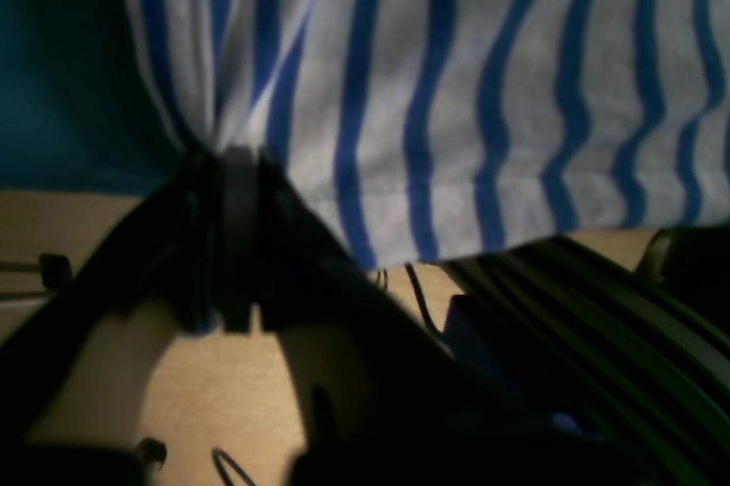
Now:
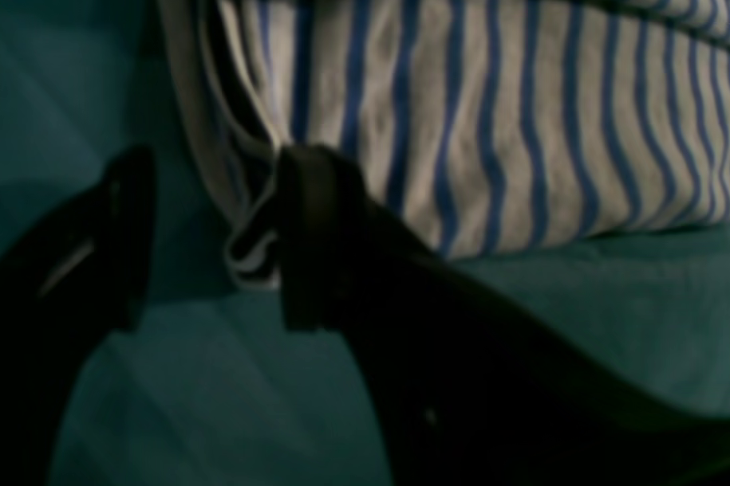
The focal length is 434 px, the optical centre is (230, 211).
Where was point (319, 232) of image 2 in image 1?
moved
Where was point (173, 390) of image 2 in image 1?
out of view
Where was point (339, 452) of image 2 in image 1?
out of view
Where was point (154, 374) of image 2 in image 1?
out of view
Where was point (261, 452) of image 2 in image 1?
out of view
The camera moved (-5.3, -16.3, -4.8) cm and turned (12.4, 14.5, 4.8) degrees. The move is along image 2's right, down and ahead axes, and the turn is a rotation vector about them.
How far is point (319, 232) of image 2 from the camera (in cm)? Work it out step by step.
In image 1: it moved, so can't triangulate
Depth by eye ≈ 8.4 cm
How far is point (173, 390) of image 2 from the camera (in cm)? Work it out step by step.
In image 1: out of view, so can't triangulate
Depth by eye ≈ 14.7 cm
